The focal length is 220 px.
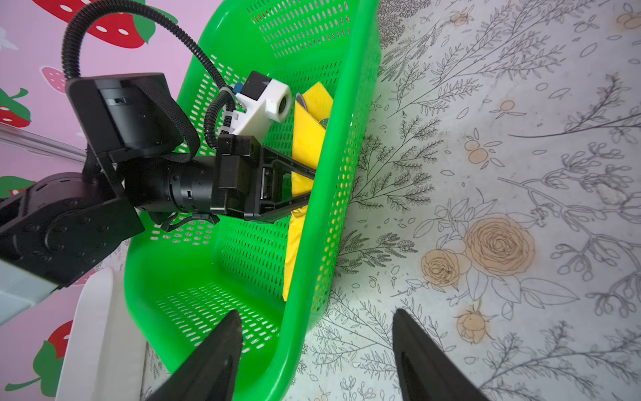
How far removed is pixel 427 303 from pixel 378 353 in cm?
5.7

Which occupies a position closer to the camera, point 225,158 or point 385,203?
point 225,158

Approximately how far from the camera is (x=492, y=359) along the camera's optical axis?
0.147 metres

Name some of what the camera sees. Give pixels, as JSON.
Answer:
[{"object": "white tray", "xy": [97, 330]}]

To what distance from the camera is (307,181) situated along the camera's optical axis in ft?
0.742

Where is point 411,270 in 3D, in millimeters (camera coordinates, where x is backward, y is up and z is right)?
(-185, -58, 78)

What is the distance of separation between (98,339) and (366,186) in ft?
1.854

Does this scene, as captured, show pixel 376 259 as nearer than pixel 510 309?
No

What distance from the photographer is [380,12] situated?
27.1cm

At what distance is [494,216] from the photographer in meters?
0.164

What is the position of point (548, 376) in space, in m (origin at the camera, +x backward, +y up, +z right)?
(-0.132, -0.100, 0.136)

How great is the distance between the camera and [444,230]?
0.589ft

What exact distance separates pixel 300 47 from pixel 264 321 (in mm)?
315

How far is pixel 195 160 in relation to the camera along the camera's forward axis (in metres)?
0.218

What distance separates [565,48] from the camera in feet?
0.540

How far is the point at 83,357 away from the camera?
402 millimetres

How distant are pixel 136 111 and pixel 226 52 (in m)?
0.184
